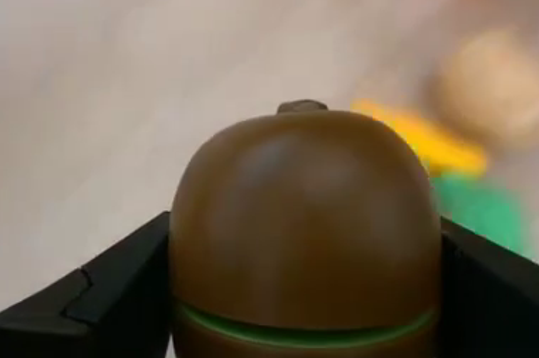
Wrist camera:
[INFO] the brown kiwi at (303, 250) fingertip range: 3.8 centimetres
